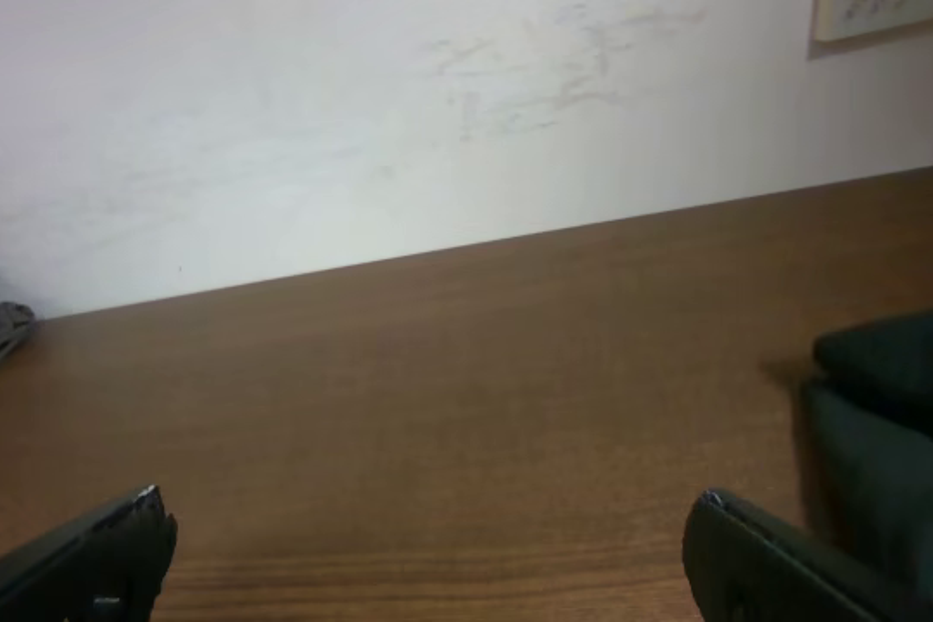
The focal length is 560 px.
- Lateral offset direction of the fabric at pixel (894, 403) relative to the TCP: left or right? Tell me briefly.
- Confirmed: right.
- Camera-to-fabric at pixel (894, 403) range? Tell me briefly.
- Somewhere near 27.8 centimetres.
